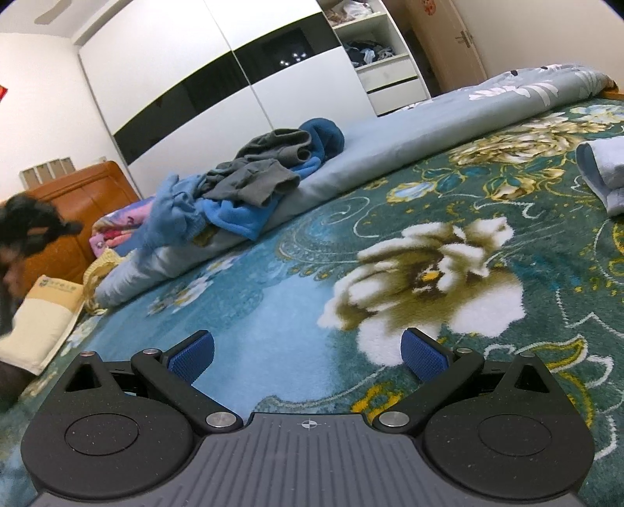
the point at 231,427 camera range (cm) = 5.5
the point at 208,309 camera distance (cm) = 34.7
the point at 299,292 depth (cm) = 26.9
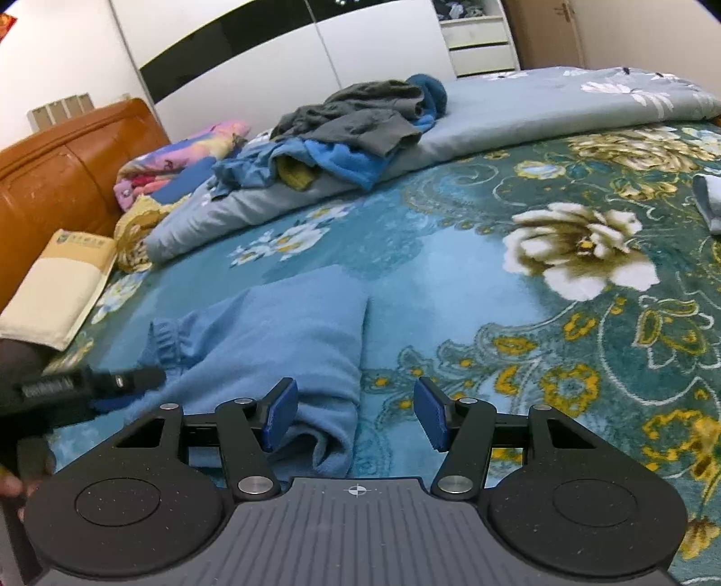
the point at 598,504 camera range (cm) = 4.2
the point at 280,278 camera distance (cm) = 40.9
the point at 264,416 depth (cm) = 9.2
